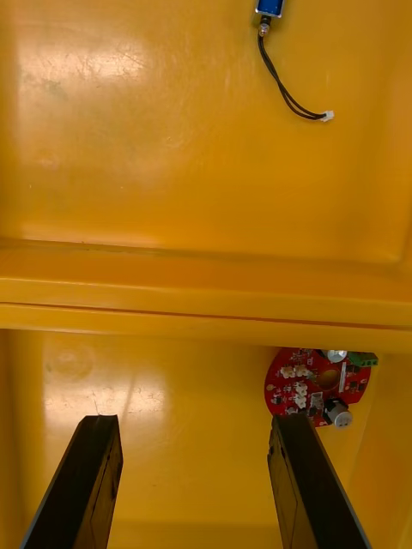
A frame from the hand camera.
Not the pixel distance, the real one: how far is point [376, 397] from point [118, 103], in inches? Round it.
roughly 12 inches
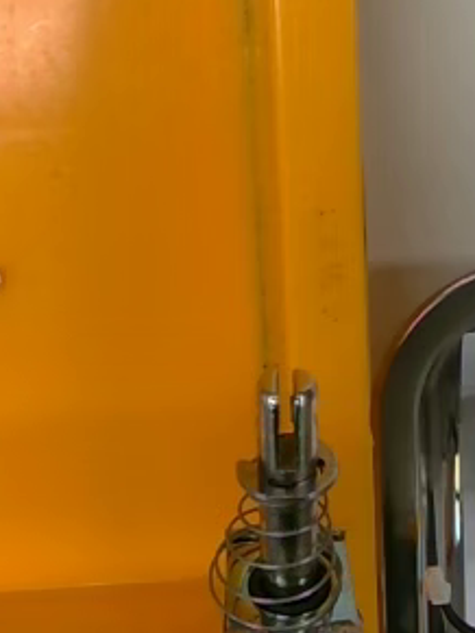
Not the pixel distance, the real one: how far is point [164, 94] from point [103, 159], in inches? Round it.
roughly 1 inch
